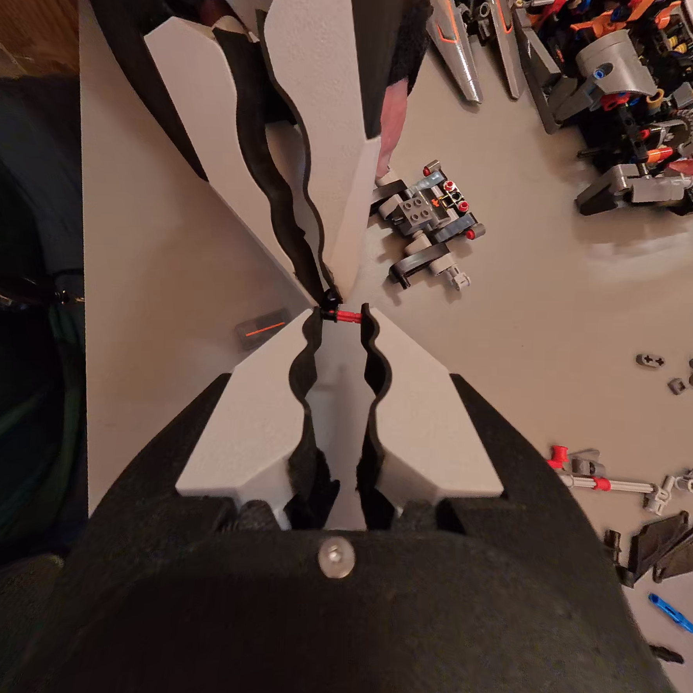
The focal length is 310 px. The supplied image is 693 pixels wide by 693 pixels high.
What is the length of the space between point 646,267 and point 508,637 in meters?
0.266

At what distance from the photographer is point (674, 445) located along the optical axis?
0.651 ft

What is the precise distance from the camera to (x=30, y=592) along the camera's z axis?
0.669 feet

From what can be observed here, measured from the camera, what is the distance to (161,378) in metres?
0.180

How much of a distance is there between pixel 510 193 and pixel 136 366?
10.41 inches

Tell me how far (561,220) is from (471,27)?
6.02 inches

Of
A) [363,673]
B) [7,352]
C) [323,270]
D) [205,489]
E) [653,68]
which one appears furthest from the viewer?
[653,68]

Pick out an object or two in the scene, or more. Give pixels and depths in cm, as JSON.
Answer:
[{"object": "large lego model", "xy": [634, 87], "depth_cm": 17.9}]

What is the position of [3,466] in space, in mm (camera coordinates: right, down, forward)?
(-211, 73, 188)

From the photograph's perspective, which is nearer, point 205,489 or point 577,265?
point 205,489

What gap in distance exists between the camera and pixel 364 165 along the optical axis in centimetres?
9.8

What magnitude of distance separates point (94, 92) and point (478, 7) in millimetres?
273

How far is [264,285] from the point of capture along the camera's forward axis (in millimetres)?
193

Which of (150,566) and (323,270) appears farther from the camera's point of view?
(323,270)

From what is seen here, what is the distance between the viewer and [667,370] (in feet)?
0.674

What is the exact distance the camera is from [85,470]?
0.787 ft

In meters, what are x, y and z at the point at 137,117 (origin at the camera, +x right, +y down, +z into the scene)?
(-0.140, -0.154, 0.202)

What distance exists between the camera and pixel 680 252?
0.219 meters
